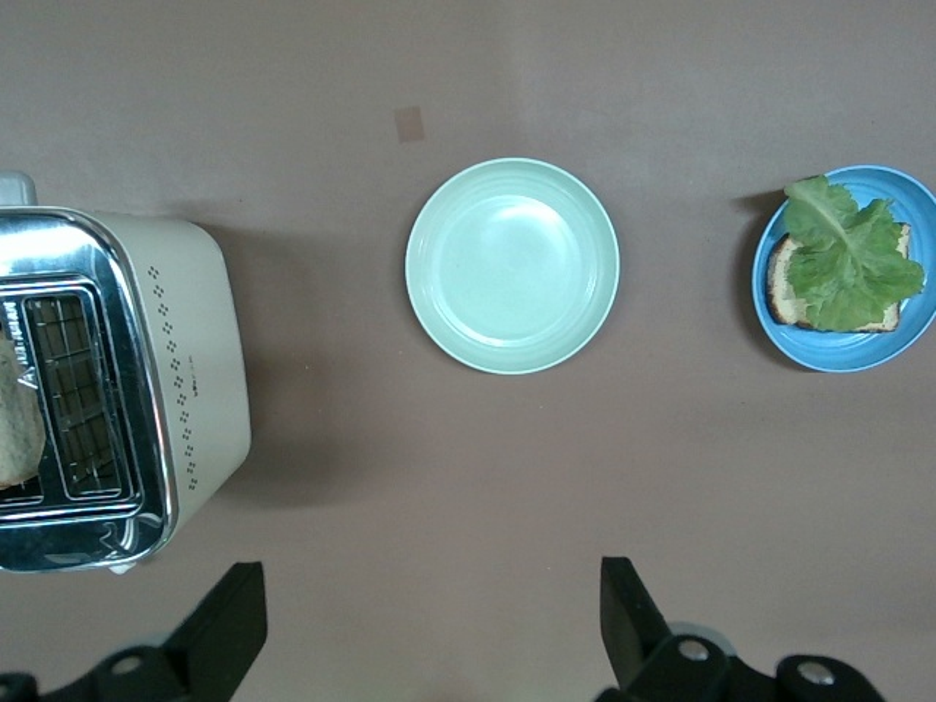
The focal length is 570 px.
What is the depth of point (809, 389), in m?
0.59
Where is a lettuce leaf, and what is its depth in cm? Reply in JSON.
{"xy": [850, 271], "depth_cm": 53.1}
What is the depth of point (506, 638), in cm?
62.8
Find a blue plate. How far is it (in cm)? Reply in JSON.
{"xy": [512, 252], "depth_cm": 54.0}
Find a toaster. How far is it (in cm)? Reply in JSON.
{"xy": [119, 321], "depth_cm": 36.4}
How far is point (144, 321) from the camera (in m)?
0.37
